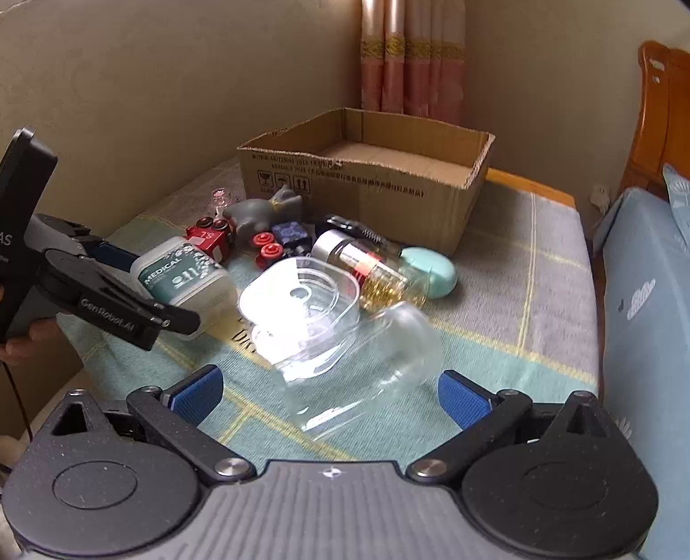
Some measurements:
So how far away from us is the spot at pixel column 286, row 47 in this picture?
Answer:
54.0 centimetres
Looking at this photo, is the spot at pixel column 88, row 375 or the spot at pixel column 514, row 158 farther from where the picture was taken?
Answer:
the spot at pixel column 514, row 158
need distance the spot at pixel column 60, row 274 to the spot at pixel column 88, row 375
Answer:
12.5 centimetres
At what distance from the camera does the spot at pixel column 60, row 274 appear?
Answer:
12.5 centimetres
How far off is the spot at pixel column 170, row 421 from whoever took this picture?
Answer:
6.8 centimetres
